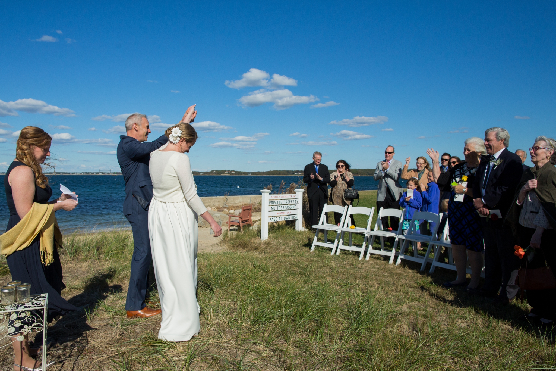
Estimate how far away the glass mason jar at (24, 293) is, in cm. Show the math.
Edge pixels: (23, 283), (23, 304)
Actual size ≈ 14.0 cm
Size in pixels = 304 - 283 = 21 px
Focal length ≈ 350 px
Depth = focal length × actual size / size in pixels = 350 × 14.0 / 21 = 233.3 cm
